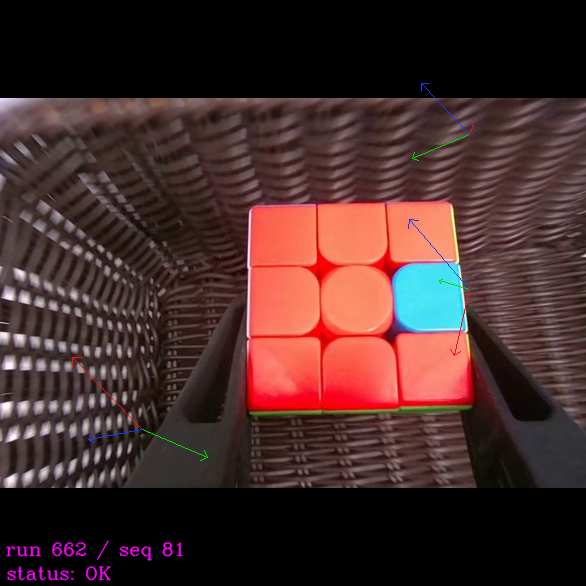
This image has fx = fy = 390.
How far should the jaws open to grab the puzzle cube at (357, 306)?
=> 0.020m or so.
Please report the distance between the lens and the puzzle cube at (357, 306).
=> Estimated at 0.107m.
